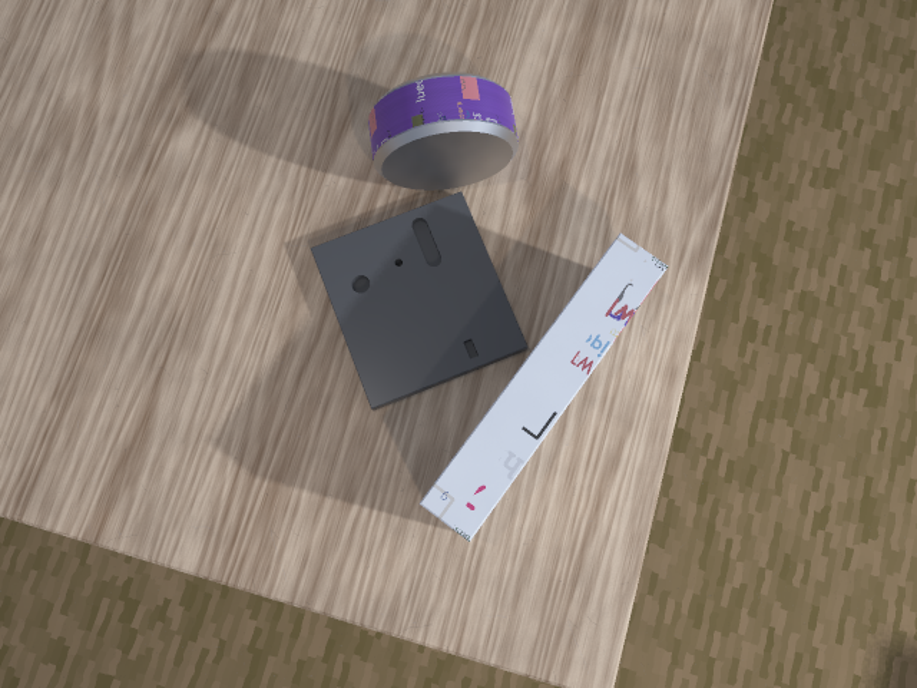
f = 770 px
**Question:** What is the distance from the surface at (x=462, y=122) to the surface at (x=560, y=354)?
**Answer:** 13.4 cm

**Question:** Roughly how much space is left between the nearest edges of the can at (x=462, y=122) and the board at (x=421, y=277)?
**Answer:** 0.5 cm

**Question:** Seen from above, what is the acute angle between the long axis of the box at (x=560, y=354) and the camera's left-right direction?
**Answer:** 53 deg

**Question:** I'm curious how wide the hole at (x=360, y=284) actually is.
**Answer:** 1.1 cm

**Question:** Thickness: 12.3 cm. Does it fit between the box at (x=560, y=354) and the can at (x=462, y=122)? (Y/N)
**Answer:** N

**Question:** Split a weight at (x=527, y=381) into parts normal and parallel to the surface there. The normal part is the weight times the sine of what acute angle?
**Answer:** 90 deg

